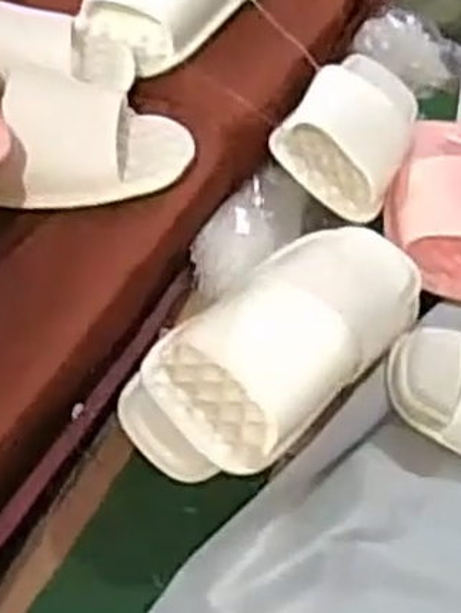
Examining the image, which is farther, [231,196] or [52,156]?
[231,196]

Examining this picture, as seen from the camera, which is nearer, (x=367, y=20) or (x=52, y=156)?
(x=52, y=156)

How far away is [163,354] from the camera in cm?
59.2

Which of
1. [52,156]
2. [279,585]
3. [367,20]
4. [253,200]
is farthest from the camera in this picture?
[367,20]

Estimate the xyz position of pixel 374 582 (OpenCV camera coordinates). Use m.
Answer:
(0.081, 0.156, 0.554)

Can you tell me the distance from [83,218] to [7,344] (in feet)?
0.348

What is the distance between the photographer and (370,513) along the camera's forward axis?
0.587 meters

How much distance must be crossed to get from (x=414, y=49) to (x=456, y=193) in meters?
0.225

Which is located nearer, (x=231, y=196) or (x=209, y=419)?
(x=209, y=419)

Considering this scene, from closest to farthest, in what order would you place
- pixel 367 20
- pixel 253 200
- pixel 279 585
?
pixel 279 585
pixel 253 200
pixel 367 20

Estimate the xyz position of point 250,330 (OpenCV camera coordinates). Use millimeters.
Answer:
(12, 14, 577)

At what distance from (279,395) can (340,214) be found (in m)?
0.213

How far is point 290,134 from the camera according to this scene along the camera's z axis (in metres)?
0.747

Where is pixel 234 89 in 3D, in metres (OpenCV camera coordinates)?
(0.003, -0.160, 0.746)

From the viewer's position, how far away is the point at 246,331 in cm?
57.6

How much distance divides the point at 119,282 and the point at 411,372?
198 mm

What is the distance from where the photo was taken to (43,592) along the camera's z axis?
21.43 inches

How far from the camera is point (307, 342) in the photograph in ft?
1.890

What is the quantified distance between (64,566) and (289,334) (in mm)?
182

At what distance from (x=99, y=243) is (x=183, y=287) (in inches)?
3.65

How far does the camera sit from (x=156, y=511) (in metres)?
0.586

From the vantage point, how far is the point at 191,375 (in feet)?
1.955

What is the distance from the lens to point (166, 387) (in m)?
0.568
